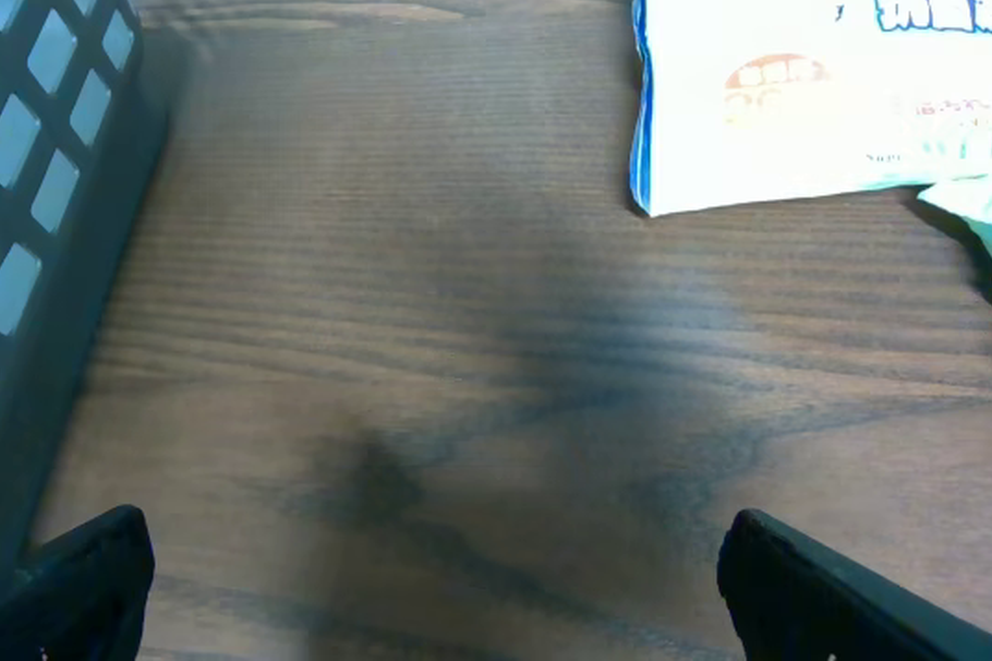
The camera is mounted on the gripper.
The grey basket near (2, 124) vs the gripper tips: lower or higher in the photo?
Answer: higher
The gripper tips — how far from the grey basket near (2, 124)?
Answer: approx. 161 mm
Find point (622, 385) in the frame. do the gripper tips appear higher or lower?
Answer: lower
